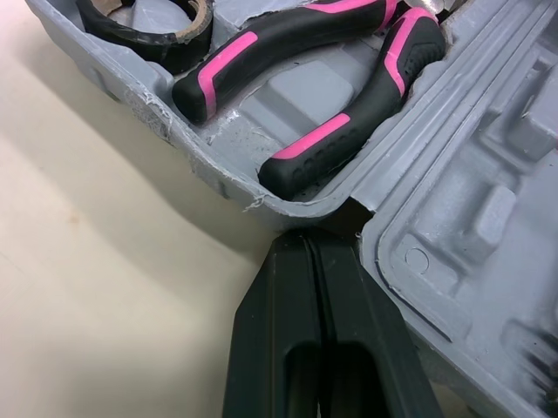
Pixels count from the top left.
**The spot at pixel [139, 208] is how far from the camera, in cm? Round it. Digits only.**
10

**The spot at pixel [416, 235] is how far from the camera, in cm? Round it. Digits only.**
10

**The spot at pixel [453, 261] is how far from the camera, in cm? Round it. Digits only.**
10

